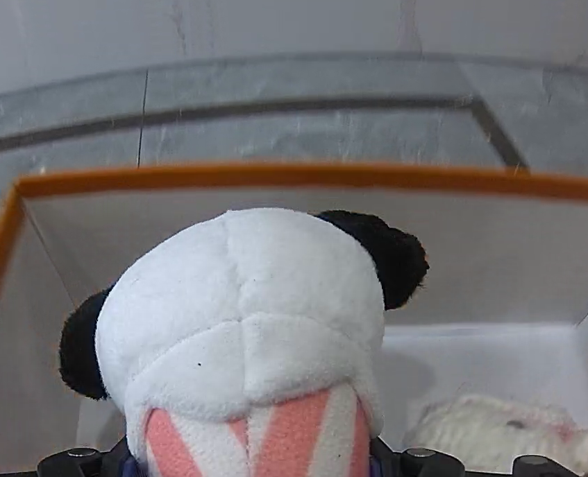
- So how far away from us is the box at (321, 175) in this picture in cm? Answer in JSON.
- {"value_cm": 19.0}
- So how far away from us is the point at (239, 283) in this picture in cm? Answer in JSON.
- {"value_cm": 10.2}
- So how far away from us is the point at (585, 137) in this picture in cm? Answer in JSON.
- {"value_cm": 112.9}
- So how far away from us is the point at (304, 97) in this picture in cm? Answer in JSON.
- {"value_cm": 112.5}
- So how far away from us is the point at (429, 138) in this picture in cm? Answer in JSON.
- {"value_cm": 105.5}
